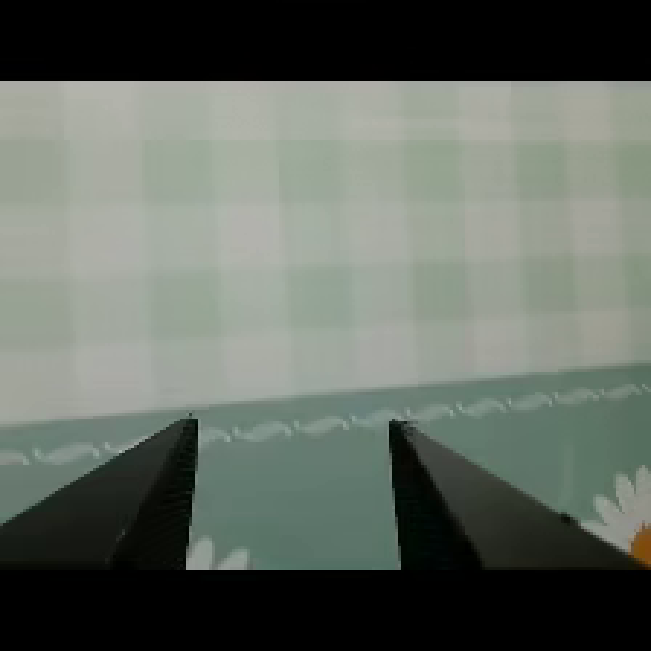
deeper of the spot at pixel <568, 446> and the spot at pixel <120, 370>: spot at pixel <568, 446>
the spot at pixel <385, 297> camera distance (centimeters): 41.5
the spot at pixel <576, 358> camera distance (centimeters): 45.0
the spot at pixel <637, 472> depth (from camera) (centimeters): 45.6
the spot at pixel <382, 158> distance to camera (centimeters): 41.9
